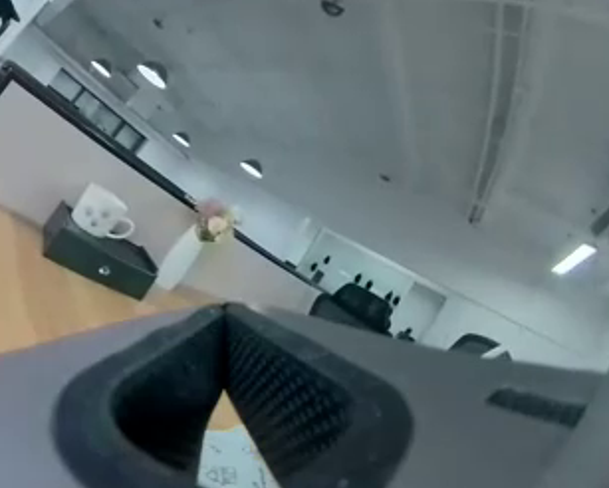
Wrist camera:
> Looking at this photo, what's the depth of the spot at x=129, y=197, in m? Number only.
0.654
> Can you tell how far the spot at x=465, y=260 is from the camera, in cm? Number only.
511.7
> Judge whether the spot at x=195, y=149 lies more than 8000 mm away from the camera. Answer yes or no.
no
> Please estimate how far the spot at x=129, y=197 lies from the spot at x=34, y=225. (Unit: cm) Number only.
24.2
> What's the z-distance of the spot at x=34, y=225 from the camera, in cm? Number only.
47.7
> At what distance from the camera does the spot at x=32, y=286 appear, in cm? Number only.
34.0
